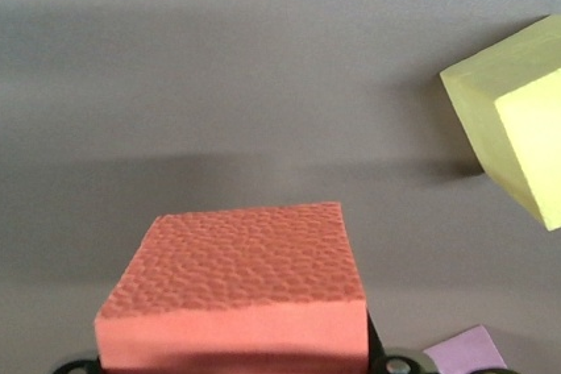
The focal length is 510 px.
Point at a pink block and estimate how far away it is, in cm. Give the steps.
Position in the image: (231, 328)
Opposite edges: (97, 340), (365, 320)
Size in pixels = √((365 - 97)² + (340 - 320)²) = 269 px
Actual size ≈ 5.9 cm
Depth = focal length × actual size / size in pixels = 510 × 5.9 / 269 = 11.2 cm
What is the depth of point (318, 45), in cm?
23.5
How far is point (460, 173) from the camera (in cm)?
25.5
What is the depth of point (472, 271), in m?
0.271
